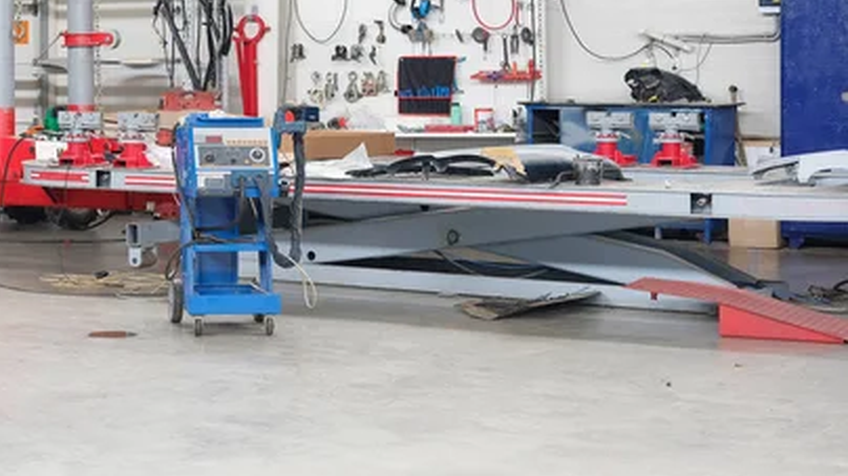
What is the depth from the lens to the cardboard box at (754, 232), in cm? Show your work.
Edges: (727, 234), (781, 235)
True size parallel to the image plane ≈ 31.0 cm
Size in the image = sqrt((781 - 727)^2 + (235 - 234)^2) = 54 px
Focal length ≈ 1450 px
Depth = focal length * true size / size in the image = 1450 * 31.0 / 54 = 832.4 cm
